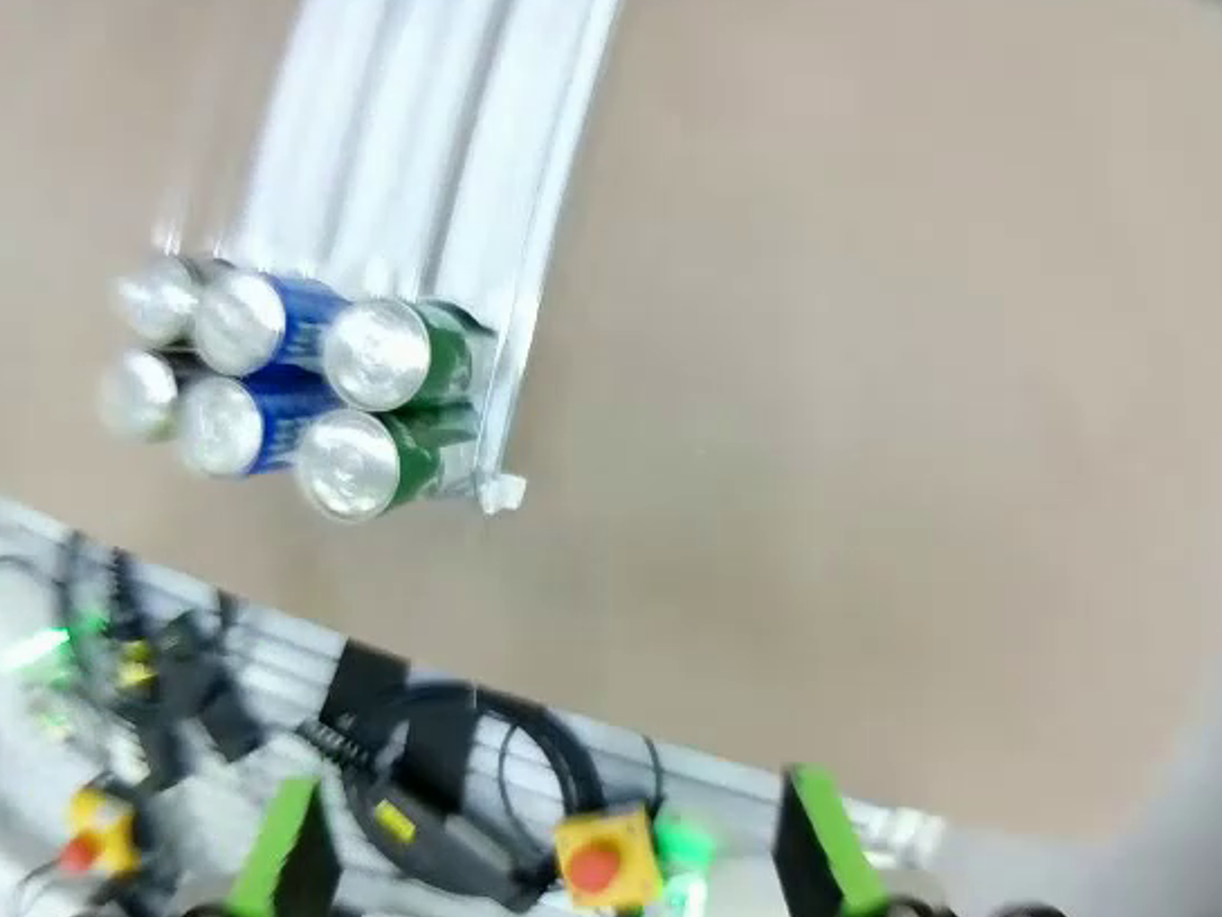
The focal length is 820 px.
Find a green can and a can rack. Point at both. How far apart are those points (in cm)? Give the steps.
Green can: at (396, 353), depth ≈ 34.4 cm
Can rack: at (416, 149), depth ≈ 46.0 cm
Gap in the image plane ≈ 15.9 cm
Depth gap = 46.0 - 34.4 = 11.6 cm
Total distance = sqrt(gap in the image plane^2 + depth gap^2) = sqrt(15.9^2 + 11.6^2) = 19.7 cm
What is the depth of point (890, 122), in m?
0.411
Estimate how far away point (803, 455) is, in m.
0.457
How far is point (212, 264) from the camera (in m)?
0.399
